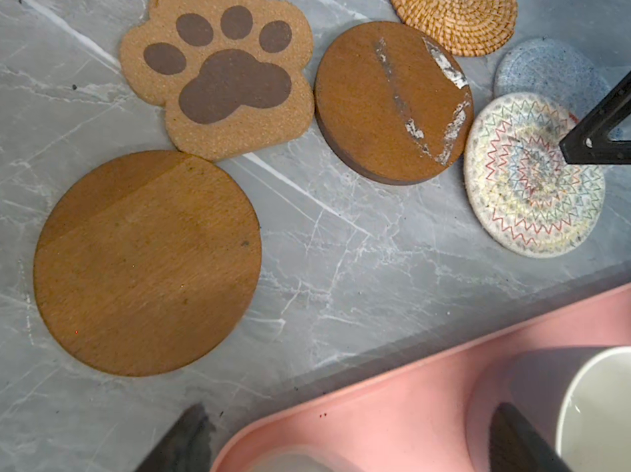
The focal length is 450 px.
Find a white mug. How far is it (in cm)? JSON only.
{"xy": [619, 409], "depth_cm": 23.3}
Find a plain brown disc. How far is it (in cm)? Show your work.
Location: (147, 257)
Edges: (80, 179), (214, 347)
Size in the image = √((214 − 80)² + (347 − 179)²) = 215 px
Physical size ≈ 10.8 cm
Distance = focal length × physical size / size in the image = 450 × 10.8 / 215 = 22.6 cm
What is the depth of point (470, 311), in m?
0.276
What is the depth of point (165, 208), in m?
0.242
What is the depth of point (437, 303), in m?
0.273
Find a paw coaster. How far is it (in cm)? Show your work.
Location: (218, 54)
Edges: (126, 78), (312, 50)
Size in the image = √((312 − 126)² + (78 − 50)²) = 188 px
Physical size ≈ 11.3 cm
Distance = focal length × physical size / size in the image = 450 × 11.3 / 188 = 27.0 cm
